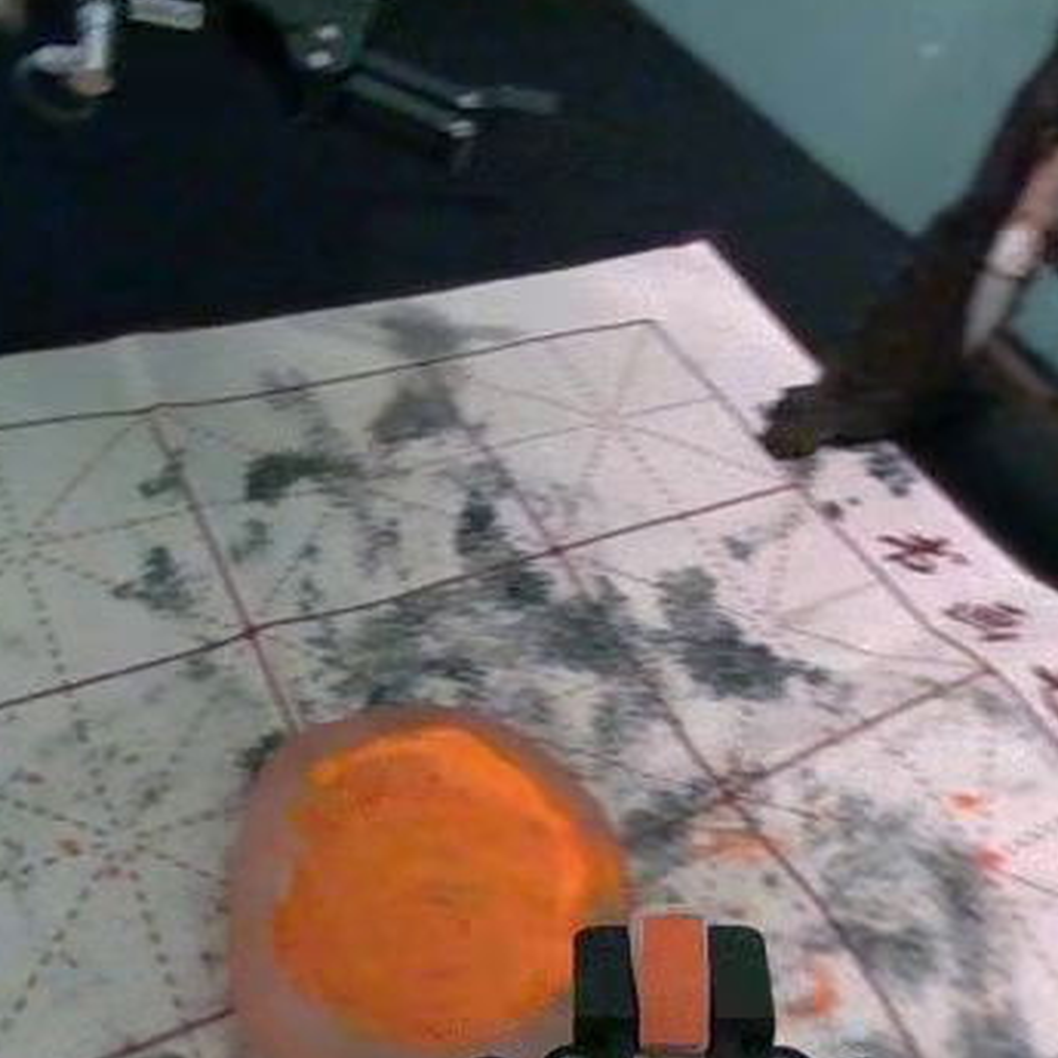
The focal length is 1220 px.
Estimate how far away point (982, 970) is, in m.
0.30
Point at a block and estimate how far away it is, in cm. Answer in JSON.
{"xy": [678, 979], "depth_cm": 14.8}
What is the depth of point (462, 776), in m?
0.30
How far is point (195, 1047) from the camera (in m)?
0.26
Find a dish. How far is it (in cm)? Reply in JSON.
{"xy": [429, 887], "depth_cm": 27.9}
